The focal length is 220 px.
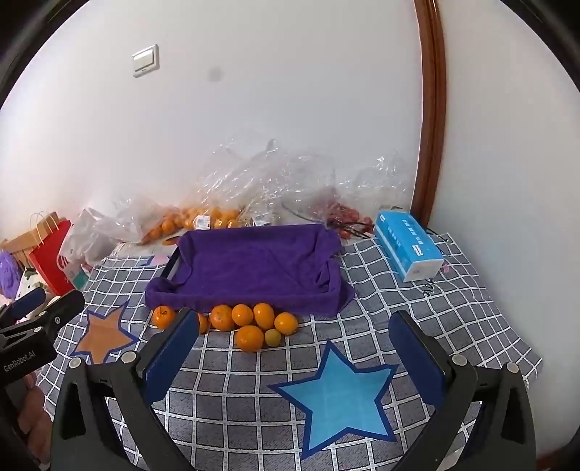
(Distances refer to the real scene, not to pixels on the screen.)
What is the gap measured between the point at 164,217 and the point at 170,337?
58.4 cm

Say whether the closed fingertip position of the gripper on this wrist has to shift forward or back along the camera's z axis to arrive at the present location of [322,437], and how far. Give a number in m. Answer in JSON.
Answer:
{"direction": "forward", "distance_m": 0.060}

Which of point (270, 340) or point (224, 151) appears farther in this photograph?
point (224, 151)

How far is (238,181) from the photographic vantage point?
1.771 ft

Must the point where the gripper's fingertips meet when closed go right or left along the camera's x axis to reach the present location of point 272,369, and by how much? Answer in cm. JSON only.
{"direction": "left", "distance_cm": 3.1}

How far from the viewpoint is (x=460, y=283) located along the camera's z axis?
362 millimetres

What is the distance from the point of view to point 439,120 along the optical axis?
17.81 inches

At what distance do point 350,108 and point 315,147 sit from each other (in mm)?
148

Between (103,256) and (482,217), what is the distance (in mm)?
1103

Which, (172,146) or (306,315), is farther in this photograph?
(172,146)

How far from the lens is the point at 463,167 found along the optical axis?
431mm

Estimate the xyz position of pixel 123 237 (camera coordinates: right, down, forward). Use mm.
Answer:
(-409, -24, 423)

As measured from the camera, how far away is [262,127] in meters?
0.52

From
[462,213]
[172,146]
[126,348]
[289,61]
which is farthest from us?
[172,146]

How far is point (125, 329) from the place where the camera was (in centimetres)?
30.2

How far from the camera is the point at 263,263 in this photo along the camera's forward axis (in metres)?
0.44

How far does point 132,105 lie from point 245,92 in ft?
1.14

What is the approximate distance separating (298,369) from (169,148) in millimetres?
625

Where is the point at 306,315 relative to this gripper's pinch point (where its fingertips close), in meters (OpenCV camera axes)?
(0.019, 0.071, 0.210)

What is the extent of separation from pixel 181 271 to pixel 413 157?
69.8 cm

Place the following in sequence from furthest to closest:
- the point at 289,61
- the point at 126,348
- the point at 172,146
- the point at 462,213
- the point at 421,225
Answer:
the point at 421,225
the point at 172,146
the point at 462,213
the point at 289,61
the point at 126,348

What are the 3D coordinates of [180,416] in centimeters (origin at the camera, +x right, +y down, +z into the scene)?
(-14.8, 22.1, 19.9)

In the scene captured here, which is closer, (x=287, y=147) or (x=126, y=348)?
(x=126, y=348)

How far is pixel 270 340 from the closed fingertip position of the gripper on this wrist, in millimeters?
195

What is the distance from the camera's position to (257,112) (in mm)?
494

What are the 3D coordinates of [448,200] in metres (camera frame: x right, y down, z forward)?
(0.443, -0.132, 0.520)

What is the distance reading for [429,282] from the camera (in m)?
0.38
